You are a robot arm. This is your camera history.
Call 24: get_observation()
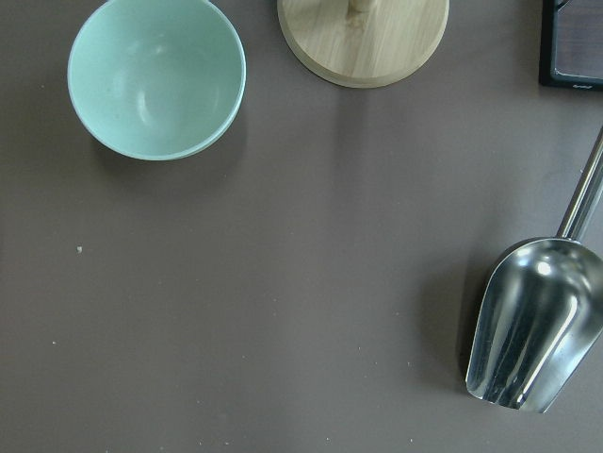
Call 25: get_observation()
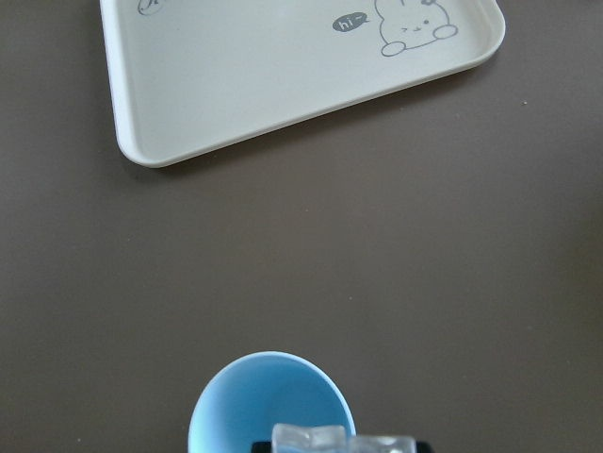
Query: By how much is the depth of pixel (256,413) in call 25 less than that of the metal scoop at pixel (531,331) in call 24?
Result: 8.6 centimetres
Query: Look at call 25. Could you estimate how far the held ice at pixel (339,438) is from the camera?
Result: 14.4 centimetres
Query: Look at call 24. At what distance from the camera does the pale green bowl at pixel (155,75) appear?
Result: 37.3 centimetres
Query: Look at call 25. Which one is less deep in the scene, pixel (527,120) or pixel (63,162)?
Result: Pixel (527,120)
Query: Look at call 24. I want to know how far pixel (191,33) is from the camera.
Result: 35.8 centimetres
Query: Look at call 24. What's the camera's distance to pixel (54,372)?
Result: 37.1 centimetres
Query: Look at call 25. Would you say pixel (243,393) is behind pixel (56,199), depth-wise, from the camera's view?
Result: No
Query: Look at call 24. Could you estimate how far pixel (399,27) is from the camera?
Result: 37.8 centimetres
